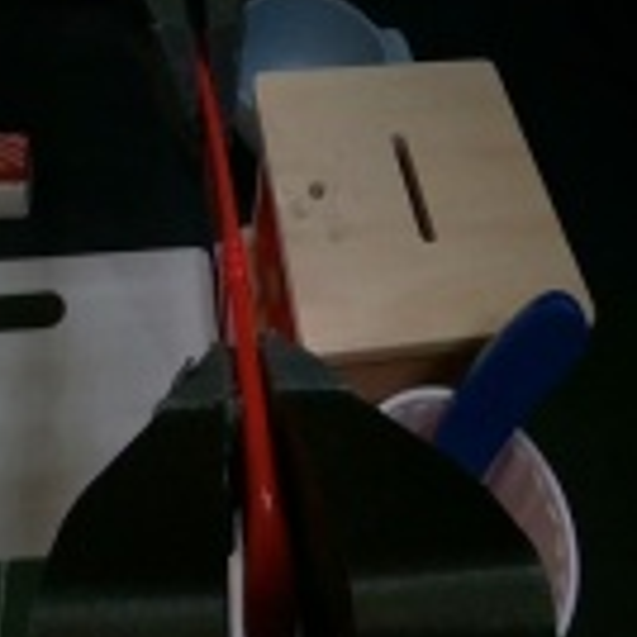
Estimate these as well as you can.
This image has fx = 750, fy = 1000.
(1) I need to know which of pixel (325, 316) and pixel (21, 178) is farther from the camera.
Solution: pixel (21, 178)
(2) I need to know which of pixel (335, 544) and pixel (116, 392) is farther from the camera.
Solution: pixel (116, 392)
(3) I need to know which of pixel (444, 16) and pixel (111, 349) is farther from the camera.
Solution: pixel (444, 16)
